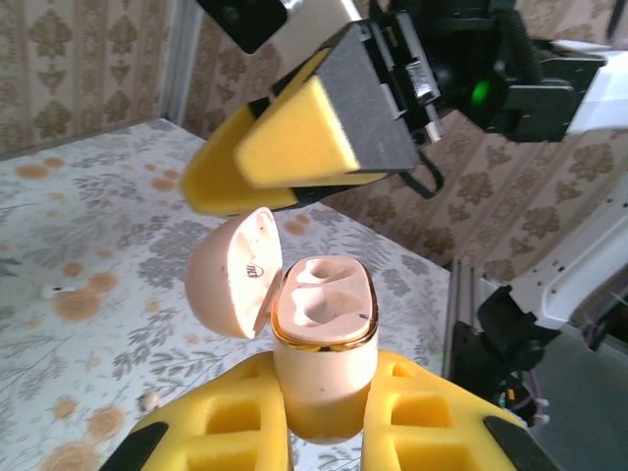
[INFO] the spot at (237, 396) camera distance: 7.0 centimeters
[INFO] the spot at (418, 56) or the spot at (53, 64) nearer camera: The spot at (418, 56)
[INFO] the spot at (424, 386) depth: 7.2 centimeters
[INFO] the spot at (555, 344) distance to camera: 70.9 centimeters
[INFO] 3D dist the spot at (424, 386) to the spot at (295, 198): 14.3 centimeters
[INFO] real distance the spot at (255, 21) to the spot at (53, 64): 58.3 centimeters
